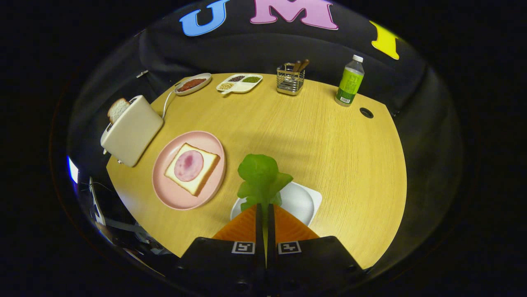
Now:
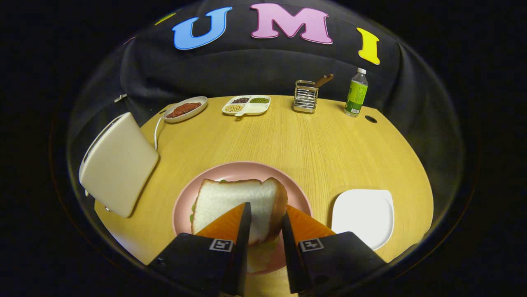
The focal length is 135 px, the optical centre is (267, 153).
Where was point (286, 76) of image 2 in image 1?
[286, 58]
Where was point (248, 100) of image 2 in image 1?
[242, 78]
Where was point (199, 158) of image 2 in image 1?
[186, 126]
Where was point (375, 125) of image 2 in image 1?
[367, 119]
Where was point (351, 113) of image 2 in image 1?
[341, 102]
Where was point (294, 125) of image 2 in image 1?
[267, 106]
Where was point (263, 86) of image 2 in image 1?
[265, 65]
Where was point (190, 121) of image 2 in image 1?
[192, 95]
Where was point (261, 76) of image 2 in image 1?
[262, 56]
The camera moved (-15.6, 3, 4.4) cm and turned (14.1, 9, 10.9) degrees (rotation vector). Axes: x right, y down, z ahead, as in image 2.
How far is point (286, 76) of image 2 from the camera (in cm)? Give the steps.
Match in image 1: (286, 58)
Lens distortion: too large to triangulate
Depth ≈ 49.9 cm
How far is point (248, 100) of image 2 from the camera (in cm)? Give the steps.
Match in image 1: (242, 78)
Lens distortion: too large to triangulate
Depth ≈ 46.2 cm
